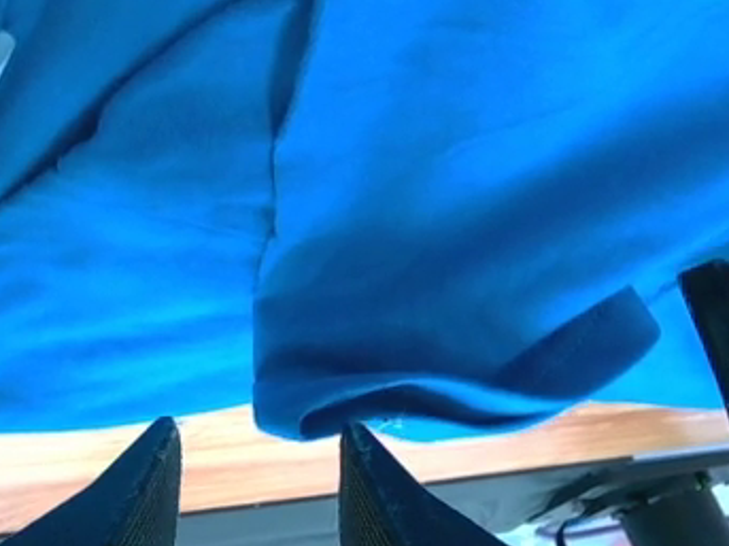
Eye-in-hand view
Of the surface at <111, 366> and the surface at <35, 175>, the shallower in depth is the surface at <35, 175>.
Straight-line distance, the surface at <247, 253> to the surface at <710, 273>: 0.138 m.
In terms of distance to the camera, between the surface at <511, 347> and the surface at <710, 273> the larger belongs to the surface at <710, 273>.
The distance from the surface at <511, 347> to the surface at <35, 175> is 0.095 m.
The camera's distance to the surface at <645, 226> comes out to 0.165 m.
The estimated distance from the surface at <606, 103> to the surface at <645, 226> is 0.030 m.
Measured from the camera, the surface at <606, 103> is 0.147 m away.
